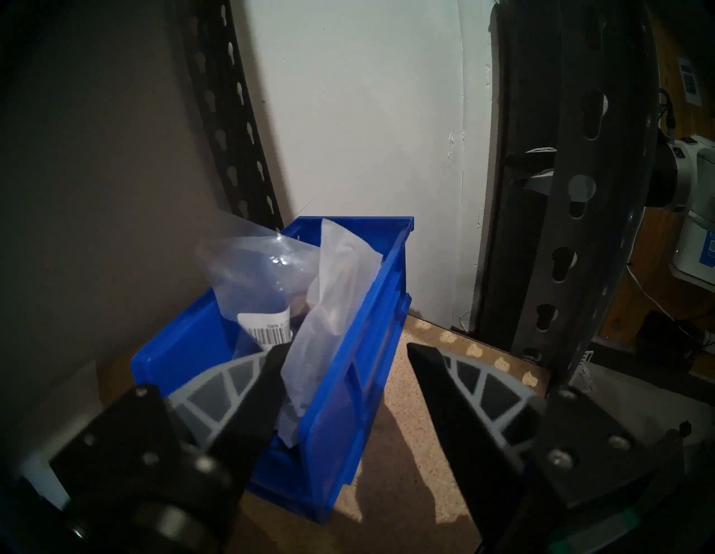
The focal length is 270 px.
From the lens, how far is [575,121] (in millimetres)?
99

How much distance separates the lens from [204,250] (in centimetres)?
13.0

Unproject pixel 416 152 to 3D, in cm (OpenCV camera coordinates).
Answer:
(12.9, -26.3, 56.5)

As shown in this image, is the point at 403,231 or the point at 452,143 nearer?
the point at 403,231

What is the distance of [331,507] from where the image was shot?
0.12 meters

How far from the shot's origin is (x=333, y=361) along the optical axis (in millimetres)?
105

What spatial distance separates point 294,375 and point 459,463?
0.06m

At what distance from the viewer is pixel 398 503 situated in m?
0.12

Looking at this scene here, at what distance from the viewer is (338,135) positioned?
393 mm

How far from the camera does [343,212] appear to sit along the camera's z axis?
1.469 ft

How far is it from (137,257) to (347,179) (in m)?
0.31

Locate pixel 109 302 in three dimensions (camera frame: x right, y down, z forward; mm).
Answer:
(-236, 26, 225)

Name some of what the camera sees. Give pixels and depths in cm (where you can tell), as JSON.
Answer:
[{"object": "bags", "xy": [329, 294], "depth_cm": 11.9}, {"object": "blue bin", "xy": [359, 348]}]

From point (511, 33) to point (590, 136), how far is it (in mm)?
704

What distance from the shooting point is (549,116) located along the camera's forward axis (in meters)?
0.55

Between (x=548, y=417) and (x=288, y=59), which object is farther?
(x=288, y=59)

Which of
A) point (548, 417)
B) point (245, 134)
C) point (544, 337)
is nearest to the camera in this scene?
point (548, 417)

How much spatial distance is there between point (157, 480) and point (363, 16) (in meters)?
0.54
